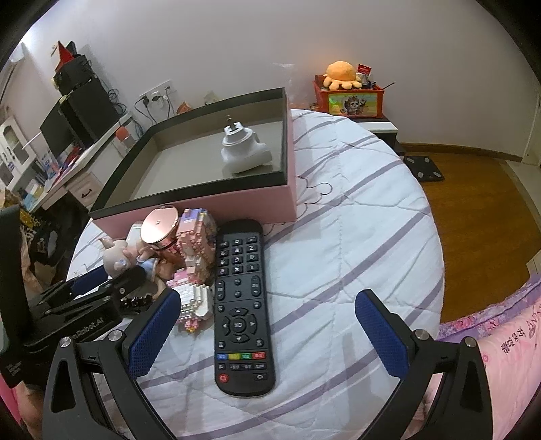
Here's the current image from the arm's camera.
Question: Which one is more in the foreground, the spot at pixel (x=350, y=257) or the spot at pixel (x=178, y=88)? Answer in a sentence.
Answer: I'd say the spot at pixel (x=350, y=257).

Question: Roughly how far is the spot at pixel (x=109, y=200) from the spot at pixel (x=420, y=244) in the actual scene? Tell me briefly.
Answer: About 407 millimetres.

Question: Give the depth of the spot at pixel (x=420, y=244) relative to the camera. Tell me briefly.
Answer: Somewhere near 150 millimetres.

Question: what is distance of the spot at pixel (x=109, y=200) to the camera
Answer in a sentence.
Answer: The camera is 261 millimetres from the spot at pixel (x=109, y=200).

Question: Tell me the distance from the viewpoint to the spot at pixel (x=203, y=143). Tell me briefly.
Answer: 337 millimetres from the camera.

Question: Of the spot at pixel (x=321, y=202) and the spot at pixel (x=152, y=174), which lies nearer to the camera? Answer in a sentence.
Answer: The spot at pixel (x=321, y=202) sits closer.

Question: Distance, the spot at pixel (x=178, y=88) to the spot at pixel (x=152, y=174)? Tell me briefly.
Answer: Looks like 1003 millimetres.

